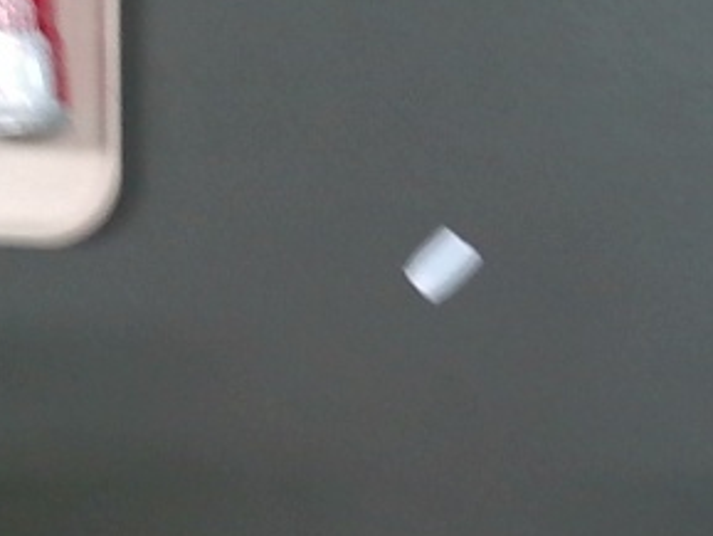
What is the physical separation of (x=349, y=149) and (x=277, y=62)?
0.158ft

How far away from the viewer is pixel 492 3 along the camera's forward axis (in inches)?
16.34

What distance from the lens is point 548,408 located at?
1.448 ft

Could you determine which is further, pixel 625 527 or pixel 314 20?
pixel 625 527

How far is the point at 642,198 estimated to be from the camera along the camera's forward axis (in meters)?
0.427

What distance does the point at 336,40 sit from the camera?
41.7cm

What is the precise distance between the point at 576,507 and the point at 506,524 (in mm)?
34

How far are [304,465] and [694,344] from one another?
19.1 cm

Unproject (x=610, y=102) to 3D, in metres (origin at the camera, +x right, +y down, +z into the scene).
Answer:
(0.112, -0.072, 0.421)

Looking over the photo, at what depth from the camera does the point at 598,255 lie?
1.413ft

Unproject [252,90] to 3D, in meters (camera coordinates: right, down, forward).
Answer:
(-0.045, -0.077, 0.420)

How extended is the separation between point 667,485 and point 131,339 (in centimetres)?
26.2

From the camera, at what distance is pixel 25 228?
428 mm

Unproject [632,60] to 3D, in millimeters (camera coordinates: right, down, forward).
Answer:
(121, -90, 418)

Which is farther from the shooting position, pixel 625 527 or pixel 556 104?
pixel 625 527

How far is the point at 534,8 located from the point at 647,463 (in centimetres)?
21.6

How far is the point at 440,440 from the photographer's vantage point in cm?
44.4

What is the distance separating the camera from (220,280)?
43.2 cm

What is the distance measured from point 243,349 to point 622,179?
0.188 meters

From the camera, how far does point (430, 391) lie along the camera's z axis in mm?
440
